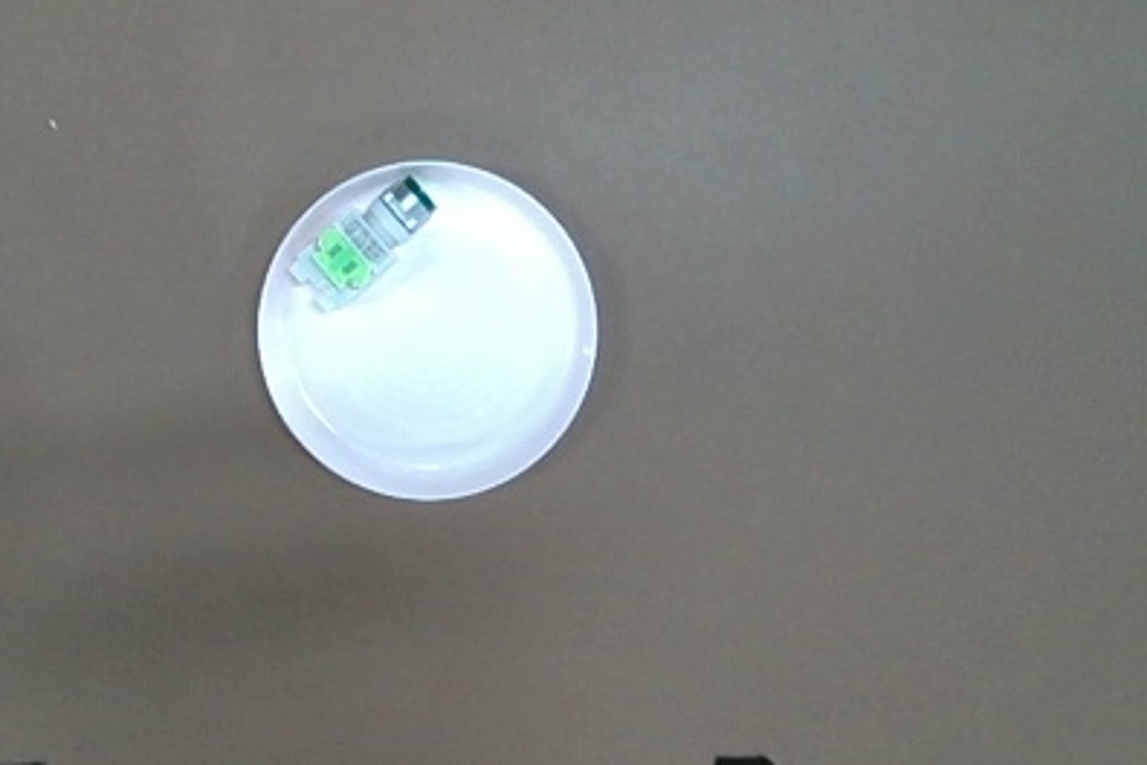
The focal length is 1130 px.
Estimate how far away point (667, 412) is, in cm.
62.8
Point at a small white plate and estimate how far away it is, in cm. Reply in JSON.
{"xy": [430, 389], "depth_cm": 62.8}
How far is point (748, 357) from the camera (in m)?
0.624
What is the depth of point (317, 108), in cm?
61.5
